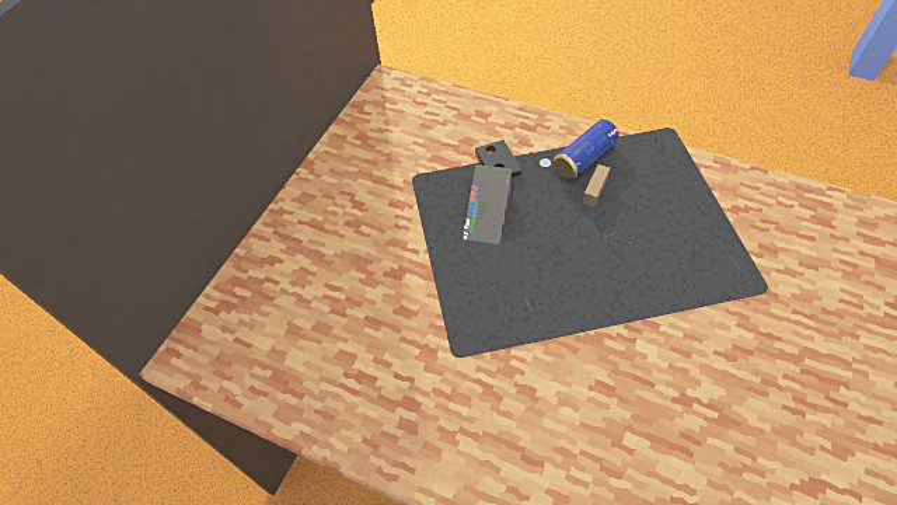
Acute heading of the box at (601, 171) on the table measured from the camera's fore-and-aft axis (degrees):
30
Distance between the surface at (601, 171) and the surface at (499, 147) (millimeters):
199
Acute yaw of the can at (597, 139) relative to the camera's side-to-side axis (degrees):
45
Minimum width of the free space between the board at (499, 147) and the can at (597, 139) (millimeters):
61
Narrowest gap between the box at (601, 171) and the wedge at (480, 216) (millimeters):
132
